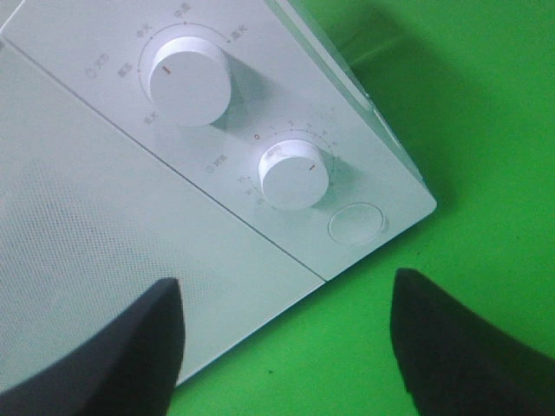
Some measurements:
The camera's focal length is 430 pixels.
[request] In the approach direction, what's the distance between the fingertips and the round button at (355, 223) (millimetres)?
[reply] 145 mm
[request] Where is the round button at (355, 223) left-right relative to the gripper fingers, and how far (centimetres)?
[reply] right 5.1 cm
